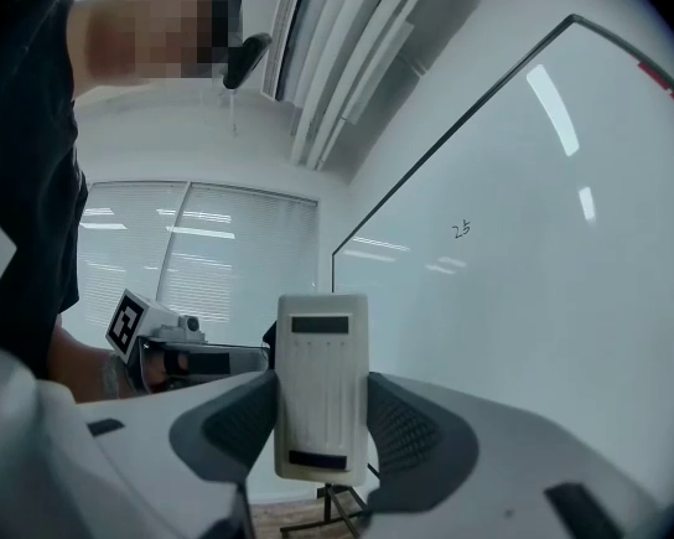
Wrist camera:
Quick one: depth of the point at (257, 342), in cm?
The depth is 114.1 centimeters.
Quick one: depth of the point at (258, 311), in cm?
The depth is 120.3 centimeters.
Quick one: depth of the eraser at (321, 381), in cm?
The depth is 9.1 centimeters.
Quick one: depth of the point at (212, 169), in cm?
The depth is 135.0 centimeters.
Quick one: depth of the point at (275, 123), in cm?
The depth is 175.3 centimeters.
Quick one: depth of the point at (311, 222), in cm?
The depth is 155.8 centimeters.
